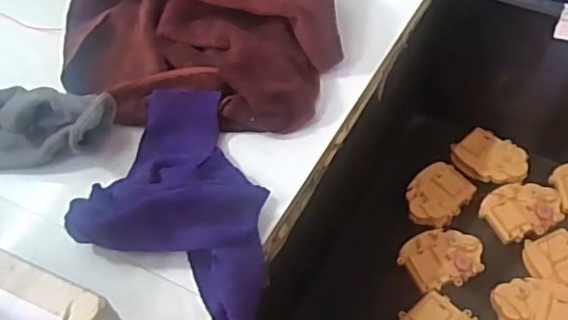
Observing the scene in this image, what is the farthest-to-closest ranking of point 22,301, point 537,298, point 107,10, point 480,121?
point 480,121
point 537,298
point 107,10
point 22,301

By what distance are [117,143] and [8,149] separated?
0.264 ft

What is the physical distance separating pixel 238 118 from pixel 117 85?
4.23 inches

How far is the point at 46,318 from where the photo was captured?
312 millimetres

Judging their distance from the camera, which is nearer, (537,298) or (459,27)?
(537,298)

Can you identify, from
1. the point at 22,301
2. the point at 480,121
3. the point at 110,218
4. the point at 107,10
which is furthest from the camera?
the point at 480,121

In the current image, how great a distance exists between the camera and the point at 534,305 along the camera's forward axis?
636 mm

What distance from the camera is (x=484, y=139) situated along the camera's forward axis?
0.78m

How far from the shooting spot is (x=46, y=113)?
462mm

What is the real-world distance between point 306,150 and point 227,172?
0.07 metres

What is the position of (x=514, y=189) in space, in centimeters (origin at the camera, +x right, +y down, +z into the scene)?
(29.6, 3.8, 72.6)

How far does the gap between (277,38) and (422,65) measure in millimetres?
367

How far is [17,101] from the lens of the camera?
45.1cm

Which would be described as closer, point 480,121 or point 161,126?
point 161,126

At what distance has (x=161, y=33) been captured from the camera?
1.674 ft

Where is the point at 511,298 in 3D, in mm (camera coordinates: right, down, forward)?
(260, 158, 640)

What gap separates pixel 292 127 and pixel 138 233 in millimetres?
142

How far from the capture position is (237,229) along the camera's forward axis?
39.7 centimetres

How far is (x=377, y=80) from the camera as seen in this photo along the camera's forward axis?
0.51 meters

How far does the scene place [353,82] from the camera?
496 millimetres

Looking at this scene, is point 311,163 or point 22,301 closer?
point 22,301

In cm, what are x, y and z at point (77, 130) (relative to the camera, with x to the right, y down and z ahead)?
(-15.1, -2.1, 43.1)

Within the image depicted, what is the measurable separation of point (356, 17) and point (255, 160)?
0.599 ft
